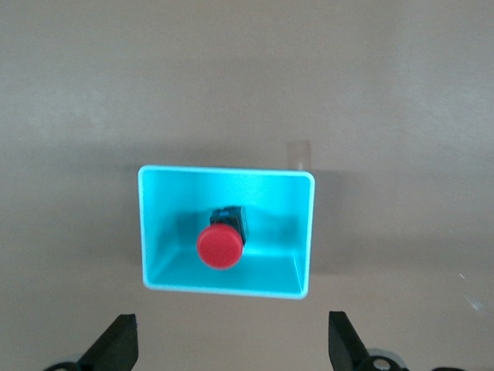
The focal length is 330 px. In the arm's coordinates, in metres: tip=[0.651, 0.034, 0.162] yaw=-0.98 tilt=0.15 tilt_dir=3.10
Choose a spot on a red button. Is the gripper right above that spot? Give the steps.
Red button: pixel (220, 243)
Spot straight below the gripper: (261, 218)
Gap right in the picture ≈ -0.029 m
Gap up in the picture ≈ 0.001 m
Picture right, in the arm's axes = (cos(yaw), sin(yaw)) = (cos(-0.98), sin(-0.98)) = (0.557, -0.830)
Picture up, in the arm's axes = (-sin(yaw), cos(yaw)) = (0.830, 0.557)
Move = gap right · picture right + gap up · picture up = -0.029 · (0.557, -0.830) + 0.001 · (0.830, 0.557) = (-0.015, 0.025) m
Goal = tip + move = (0.651, 0.034) + (-0.015, 0.025) = (0.636, 0.059) m
Length of the move = √((-0.015)² + 0.025²) = 0.029 m
Lined up (within 0.02 m)? 0.029 ≥ 0.02, so no
